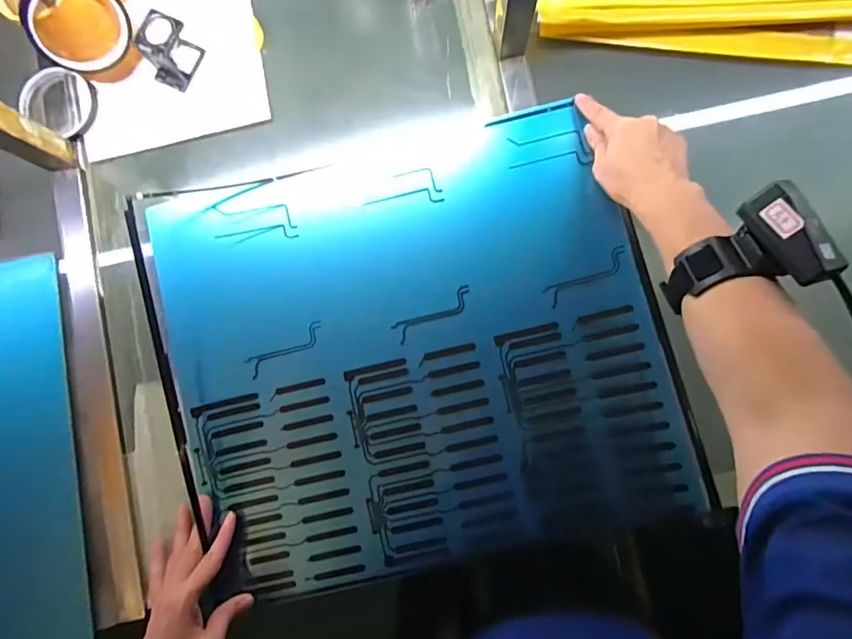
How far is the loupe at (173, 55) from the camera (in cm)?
48.8
